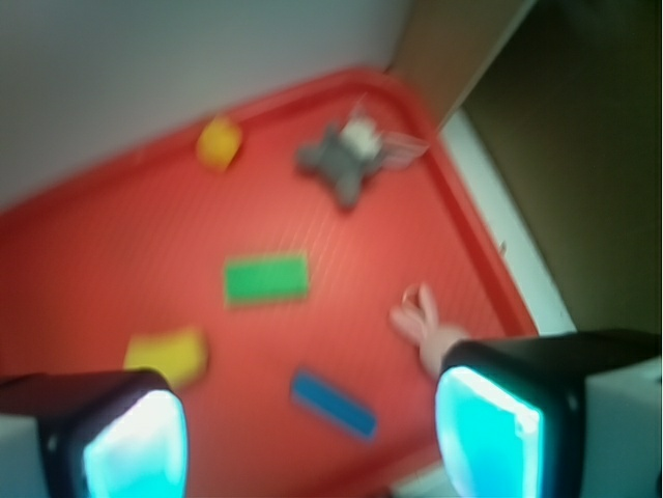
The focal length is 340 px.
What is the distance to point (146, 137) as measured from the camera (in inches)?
10.79

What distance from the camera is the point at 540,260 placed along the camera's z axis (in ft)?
0.919

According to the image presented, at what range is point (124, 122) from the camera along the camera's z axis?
0.833ft

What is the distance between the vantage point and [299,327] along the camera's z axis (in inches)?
10.26

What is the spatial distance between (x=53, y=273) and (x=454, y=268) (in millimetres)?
324

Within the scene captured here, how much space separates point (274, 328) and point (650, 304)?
0.847 ft

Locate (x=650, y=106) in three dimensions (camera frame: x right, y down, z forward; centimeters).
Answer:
(18.1, -8.0, 16.0)

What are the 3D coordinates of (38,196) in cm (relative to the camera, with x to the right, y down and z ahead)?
(-23.0, -4.8, 26.8)

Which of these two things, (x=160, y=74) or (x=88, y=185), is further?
(x=88, y=185)

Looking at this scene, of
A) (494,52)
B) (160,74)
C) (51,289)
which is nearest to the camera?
(494,52)

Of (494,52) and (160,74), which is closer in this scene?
(494,52)

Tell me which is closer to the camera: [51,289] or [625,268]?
[625,268]

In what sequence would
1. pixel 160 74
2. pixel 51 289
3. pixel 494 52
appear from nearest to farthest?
1. pixel 494 52
2. pixel 160 74
3. pixel 51 289

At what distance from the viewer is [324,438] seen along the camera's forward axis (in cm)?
24.7

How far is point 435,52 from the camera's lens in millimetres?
239

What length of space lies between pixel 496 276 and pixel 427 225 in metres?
0.065

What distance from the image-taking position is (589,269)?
239mm

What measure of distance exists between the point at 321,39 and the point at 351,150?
8.7 centimetres

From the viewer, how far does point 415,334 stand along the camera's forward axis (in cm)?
25.1

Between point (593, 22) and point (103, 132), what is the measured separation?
0.334 metres

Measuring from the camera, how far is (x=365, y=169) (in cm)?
25.7

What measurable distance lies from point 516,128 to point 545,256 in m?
0.108

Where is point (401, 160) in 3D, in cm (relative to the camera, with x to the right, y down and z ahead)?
(7.1, -7.7, 27.9)
